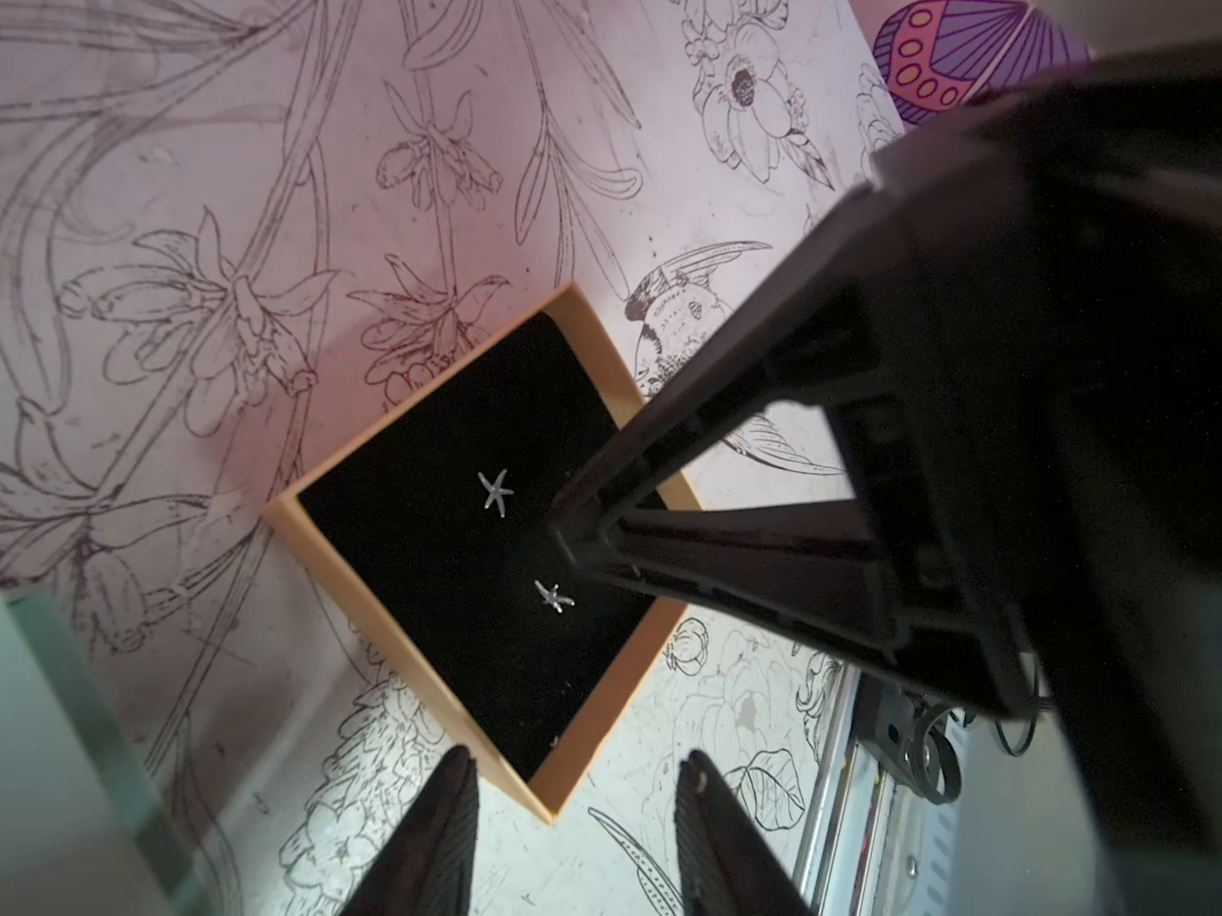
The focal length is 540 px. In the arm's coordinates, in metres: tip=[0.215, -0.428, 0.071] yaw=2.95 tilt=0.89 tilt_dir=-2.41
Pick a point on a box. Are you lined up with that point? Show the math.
Box: pixel (523, 668)
Spot straight below the gripper: (473, 732)
Gap right in the picture: about 0.013 m
Gap up in the picture: about 0.012 m
Picture right, in the arm's axes = (cos(yaw), sin(yaw)) = (cos(2.95), sin(2.95)) = (-0.982, 0.190)
Picture up, in the arm's axes = (-sin(yaw), cos(yaw)) = (-0.190, -0.982)
Move = gap right * picture right + gap up * picture up = 0.013 * (-0.982, 0.190) + 0.012 * (-0.190, -0.982) = (-0.015, -0.009) m
Goal = tip + move = (0.215, -0.428) + (-0.015, -0.009) = (0.200, -0.437) m
Length of the move = sqrt((-0.015)^2 + (-0.009)^2) = 0.017 m
Lined up (within 0.02 m)? 0.017 < 0.02, so yes
